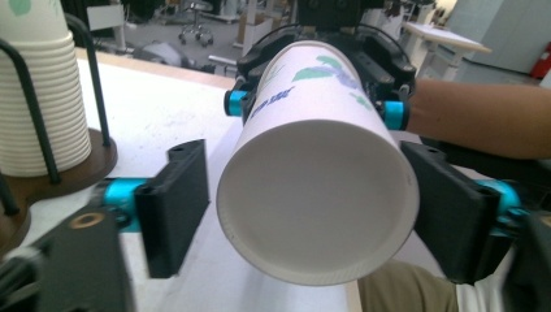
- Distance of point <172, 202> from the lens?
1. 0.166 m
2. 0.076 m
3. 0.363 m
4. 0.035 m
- 2
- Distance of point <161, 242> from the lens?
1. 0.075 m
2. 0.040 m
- 1
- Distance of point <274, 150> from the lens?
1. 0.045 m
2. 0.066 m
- 2
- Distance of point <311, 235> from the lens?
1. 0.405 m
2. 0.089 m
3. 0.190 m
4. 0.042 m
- 2
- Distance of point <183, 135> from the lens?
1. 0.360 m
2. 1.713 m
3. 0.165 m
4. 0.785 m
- 1
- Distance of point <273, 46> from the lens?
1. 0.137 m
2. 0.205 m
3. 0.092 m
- 2
